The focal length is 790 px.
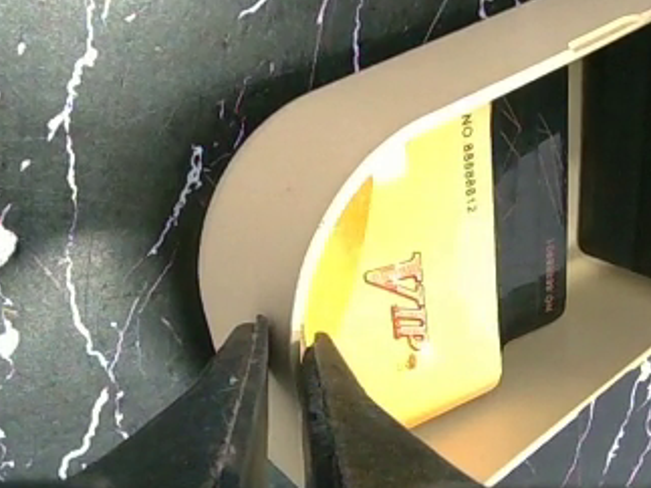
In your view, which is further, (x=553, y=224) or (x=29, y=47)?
(x=553, y=224)

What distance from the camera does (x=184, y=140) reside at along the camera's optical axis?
0.178 meters

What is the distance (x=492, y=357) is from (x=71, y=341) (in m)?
0.108

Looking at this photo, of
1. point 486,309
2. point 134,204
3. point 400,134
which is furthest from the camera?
point 486,309

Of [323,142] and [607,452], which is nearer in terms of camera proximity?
[323,142]

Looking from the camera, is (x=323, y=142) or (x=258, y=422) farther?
(x=323, y=142)

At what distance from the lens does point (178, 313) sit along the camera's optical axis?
191 mm

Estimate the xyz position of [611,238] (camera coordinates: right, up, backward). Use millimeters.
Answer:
(87, 2, -245)

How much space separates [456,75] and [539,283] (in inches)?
3.54

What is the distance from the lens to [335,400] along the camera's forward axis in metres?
0.105

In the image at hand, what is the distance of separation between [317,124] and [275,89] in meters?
0.039

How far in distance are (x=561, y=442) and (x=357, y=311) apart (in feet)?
0.547

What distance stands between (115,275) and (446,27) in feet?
0.352

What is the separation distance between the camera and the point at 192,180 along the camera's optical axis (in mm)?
182

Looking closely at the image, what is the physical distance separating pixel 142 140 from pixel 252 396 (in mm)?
84

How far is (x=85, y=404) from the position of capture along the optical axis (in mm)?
185

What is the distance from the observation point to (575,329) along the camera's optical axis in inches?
9.25

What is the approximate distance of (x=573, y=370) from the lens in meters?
0.222

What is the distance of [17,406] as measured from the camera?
17.5 cm

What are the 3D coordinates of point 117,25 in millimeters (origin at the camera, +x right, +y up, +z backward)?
(-43, 45, -161)

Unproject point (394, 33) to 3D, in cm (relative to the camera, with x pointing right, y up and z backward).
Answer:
(1.7, 5.3, -20.2)

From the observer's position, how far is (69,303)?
17.4 cm

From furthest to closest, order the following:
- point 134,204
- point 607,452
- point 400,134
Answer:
1. point 607,452
2. point 134,204
3. point 400,134
